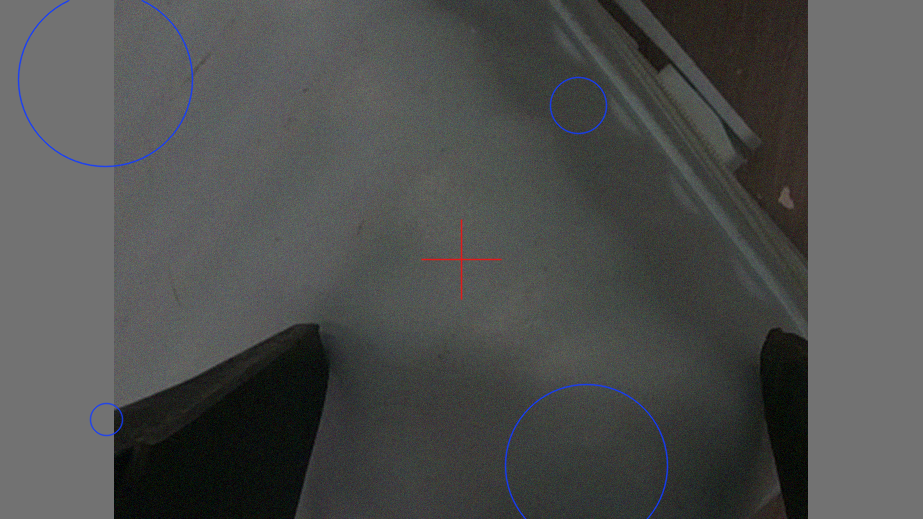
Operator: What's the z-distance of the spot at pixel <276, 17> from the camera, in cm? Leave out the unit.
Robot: 16.6
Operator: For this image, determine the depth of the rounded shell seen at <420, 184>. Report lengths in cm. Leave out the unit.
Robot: 14.9
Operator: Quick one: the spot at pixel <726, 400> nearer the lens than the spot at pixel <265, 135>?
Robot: Yes.
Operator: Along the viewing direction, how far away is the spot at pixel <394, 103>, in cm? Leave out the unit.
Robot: 15.4
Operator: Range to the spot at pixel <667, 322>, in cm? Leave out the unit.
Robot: 13.7
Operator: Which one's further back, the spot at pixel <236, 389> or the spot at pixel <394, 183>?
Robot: spot at pixel <394, 183>
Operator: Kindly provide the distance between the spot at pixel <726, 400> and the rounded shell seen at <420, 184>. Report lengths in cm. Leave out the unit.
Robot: 7.4
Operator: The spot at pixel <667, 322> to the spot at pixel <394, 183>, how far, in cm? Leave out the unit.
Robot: 6.2
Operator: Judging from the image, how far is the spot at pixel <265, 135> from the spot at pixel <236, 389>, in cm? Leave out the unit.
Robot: 7.1
